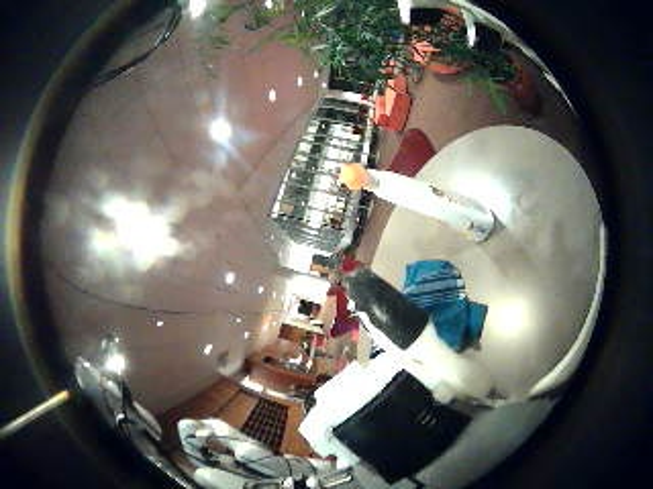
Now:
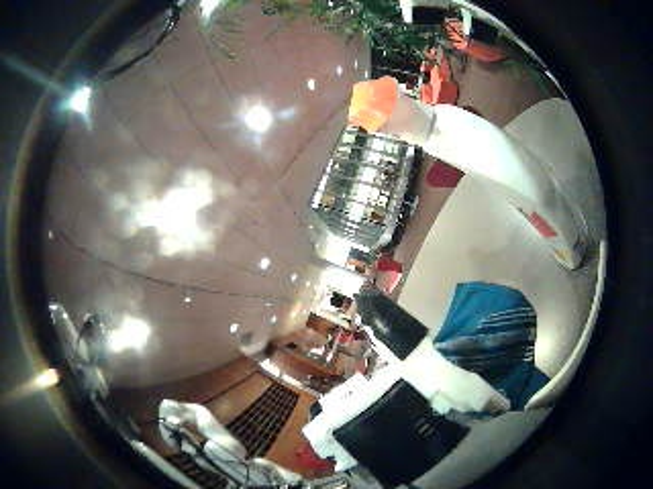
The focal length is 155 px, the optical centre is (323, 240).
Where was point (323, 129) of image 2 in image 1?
[281, 140]
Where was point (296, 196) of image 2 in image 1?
[257, 207]
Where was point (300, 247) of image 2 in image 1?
[264, 258]
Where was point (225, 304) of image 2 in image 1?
[195, 325]
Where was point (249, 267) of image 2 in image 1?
[216, 284]
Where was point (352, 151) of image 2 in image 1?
[308, 160]
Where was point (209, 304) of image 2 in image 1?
[179, 327]
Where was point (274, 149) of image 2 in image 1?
[236, 161]
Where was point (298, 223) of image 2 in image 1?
[260, 234]
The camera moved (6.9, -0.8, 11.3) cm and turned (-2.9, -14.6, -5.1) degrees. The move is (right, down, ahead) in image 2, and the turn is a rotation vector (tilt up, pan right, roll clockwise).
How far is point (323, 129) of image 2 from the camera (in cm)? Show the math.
Same point in image 1: (281, 140)
Lens distortion: too large to triangulate
Estimated depth ≈ 345.4 cm
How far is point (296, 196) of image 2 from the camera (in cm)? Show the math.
Same point in image 1: (257, 207)
Lens distortion: small
Without the rotation = (257, 207) rotated by (2.9, 14.6, 5.1) degrees = (303, 197)
Parallax in x = 303 - 296 = 7 px, too small to triangulate
Estimated depth ≈ 357.8 cm
